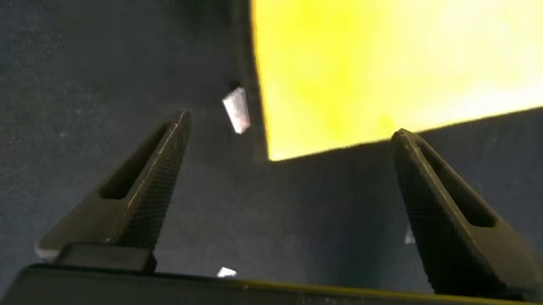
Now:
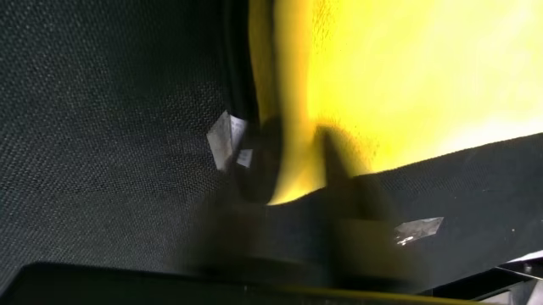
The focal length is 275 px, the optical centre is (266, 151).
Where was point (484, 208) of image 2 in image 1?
[522, 205]
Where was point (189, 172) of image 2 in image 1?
[215, 138]
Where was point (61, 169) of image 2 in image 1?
[126, 129]
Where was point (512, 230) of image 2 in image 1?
out of view
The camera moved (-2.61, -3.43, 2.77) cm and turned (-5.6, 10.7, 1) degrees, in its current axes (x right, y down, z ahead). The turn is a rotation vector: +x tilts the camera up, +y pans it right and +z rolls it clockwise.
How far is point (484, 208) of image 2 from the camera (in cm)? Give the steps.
In image 1: (522, 205)
Lens distortion: small
Corrected for the turn = (522, 205) rotated by (5.6, -10.7, -1) degrees = (438, 169)
Disparity in x = 438 − 484 = -46 px
Pixels from centre = 438 − 266 = 172 px
Depth = (focal length × move right − pixels from centre × move ahead) / disparity = (275 × (-2.61) − 172 × 2.77) / (-46) = (-717.75 − 476.44) / (-46) = -1194.19 / (-46) = 26.0 cm
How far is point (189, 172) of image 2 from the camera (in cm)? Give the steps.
In image 1: (215, 138)
Lens distortion: small
Corrected for the turn = (215, 138) rotated by (5.6, -10.7, -1) degrees = (158, 111)
Disparity in y = 111 − 172 = -61 px
Pixels from centre = 111 − 151 = -40 px
Depth = (focal length × move down − pixels from centre × move ahead) / disparity = (275 × (-3.43) − (-40) × 2.77) / (-61) = (-943.25 − (-110.8)) / (-61) = -832.45 / (-61) = 13.6 cm
